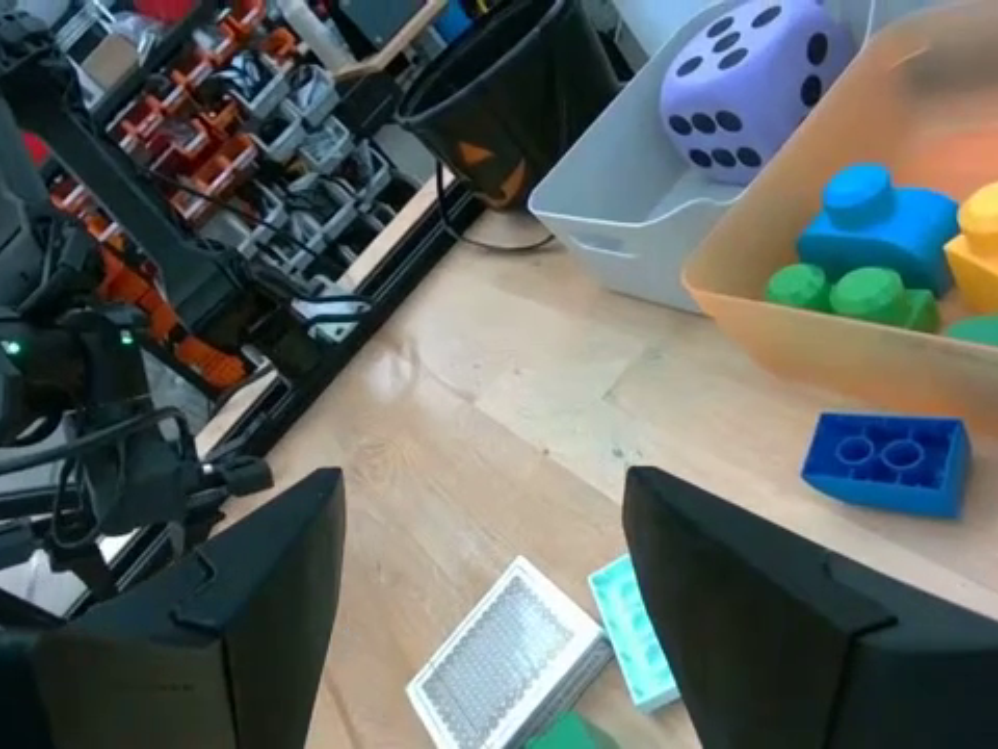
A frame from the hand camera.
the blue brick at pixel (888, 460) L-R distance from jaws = 17.0 cm right
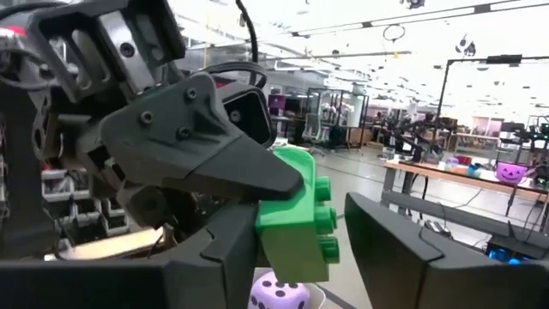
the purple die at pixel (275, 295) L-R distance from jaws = 1.1 cm left
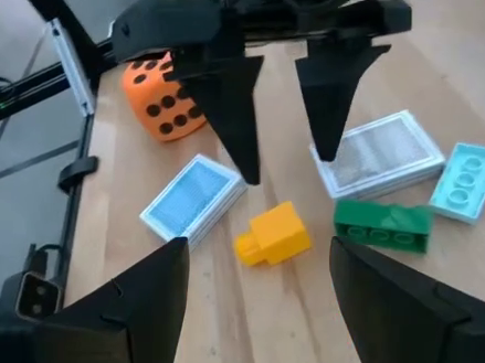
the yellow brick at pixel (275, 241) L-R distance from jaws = 2.8 cm right
